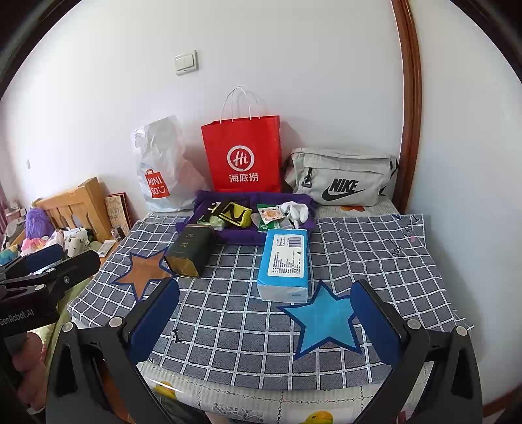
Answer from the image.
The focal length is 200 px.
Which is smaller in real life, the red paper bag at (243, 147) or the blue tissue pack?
the blue tissue pack
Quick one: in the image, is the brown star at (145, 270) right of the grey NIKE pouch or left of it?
left
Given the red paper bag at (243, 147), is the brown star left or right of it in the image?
left
